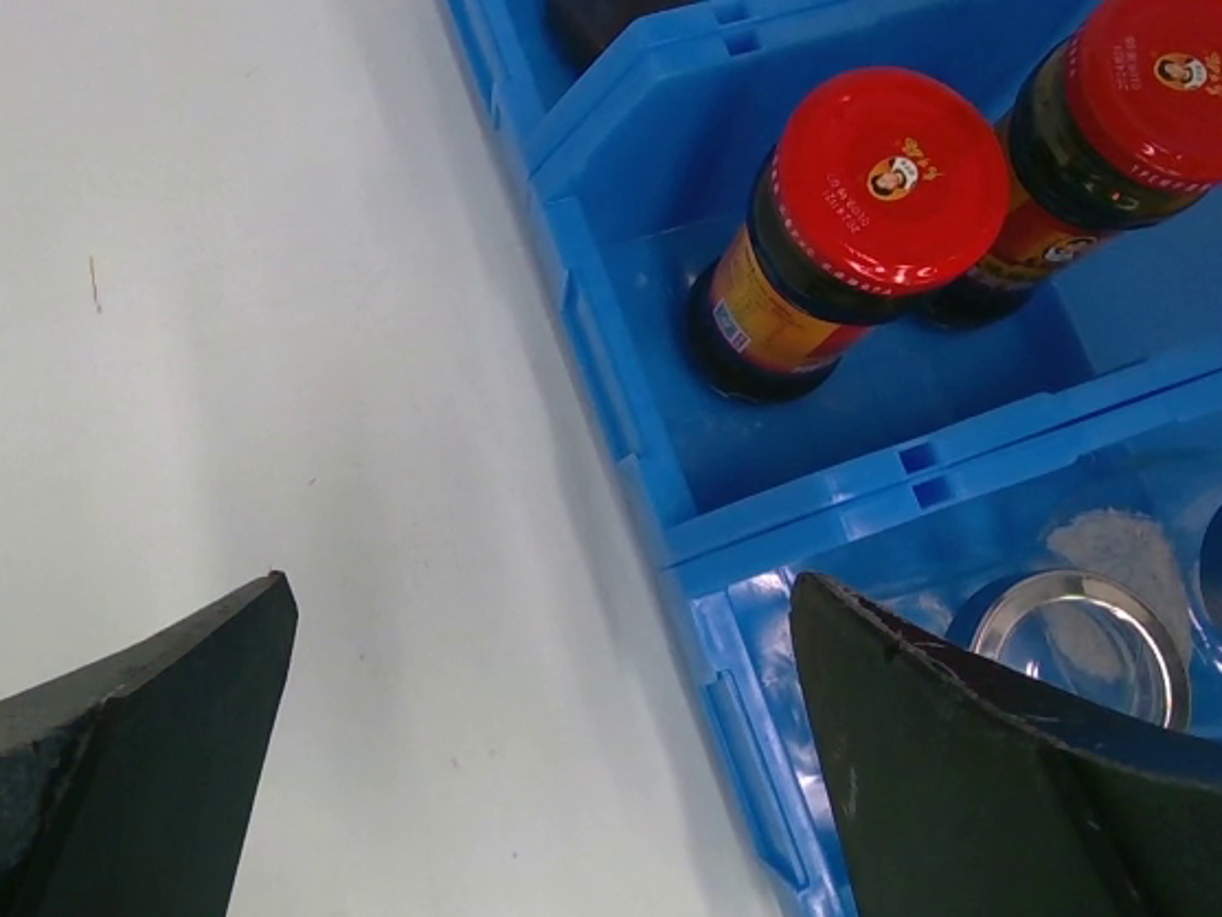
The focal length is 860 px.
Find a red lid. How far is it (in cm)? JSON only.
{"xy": [889, 180], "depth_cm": 23.6}
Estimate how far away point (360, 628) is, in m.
0.335
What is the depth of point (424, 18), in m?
0.389
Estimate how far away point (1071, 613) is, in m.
0.253
